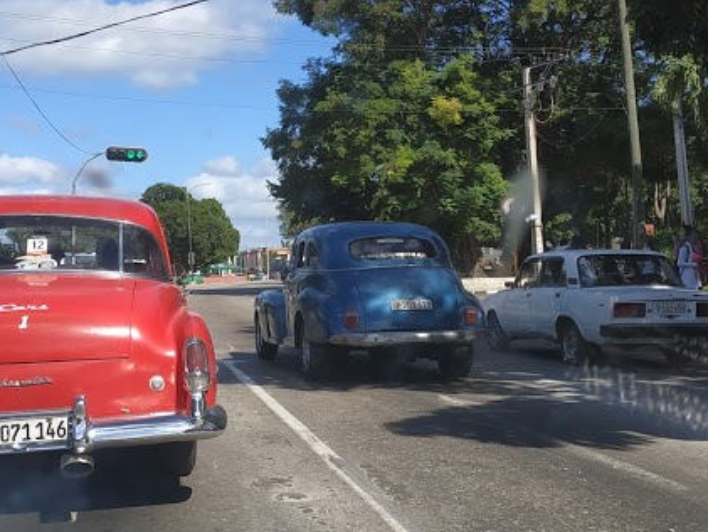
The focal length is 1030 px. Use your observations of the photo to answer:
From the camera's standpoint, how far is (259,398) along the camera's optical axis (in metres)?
10.8

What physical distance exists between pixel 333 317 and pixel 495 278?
26.1 m

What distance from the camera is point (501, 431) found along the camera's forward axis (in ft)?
28.1

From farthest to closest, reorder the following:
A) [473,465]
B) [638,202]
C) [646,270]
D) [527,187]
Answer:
[527,187], [638,202], [646,270], [473,465]

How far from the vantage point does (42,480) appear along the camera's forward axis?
664 cm

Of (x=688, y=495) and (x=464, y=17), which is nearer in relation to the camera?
(x=688, y=495)

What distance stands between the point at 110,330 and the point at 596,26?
31.9 metres

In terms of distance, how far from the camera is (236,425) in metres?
9.03

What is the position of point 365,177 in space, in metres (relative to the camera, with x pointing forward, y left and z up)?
(32.72, -0.35, 2.79)

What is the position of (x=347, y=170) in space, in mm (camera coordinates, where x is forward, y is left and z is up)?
(32958, 235, 3030)

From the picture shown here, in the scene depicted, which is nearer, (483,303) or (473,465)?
(473,465)

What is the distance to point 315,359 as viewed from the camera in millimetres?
12179

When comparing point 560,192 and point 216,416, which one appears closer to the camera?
point 216,416

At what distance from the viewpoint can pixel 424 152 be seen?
3229cm

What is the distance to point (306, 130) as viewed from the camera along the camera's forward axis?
119 ft

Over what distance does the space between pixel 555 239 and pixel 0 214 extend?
3217 centimetres

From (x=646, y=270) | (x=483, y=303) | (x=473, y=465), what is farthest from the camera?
(x=483, y=303)

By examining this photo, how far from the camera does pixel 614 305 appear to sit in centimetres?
1298

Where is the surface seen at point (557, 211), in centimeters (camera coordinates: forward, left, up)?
(3897, -752, 204)

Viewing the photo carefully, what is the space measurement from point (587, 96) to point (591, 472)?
2992 centimetres

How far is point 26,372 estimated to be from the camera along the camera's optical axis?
5338 mm

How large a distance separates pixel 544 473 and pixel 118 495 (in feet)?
9.00

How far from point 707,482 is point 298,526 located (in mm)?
2734
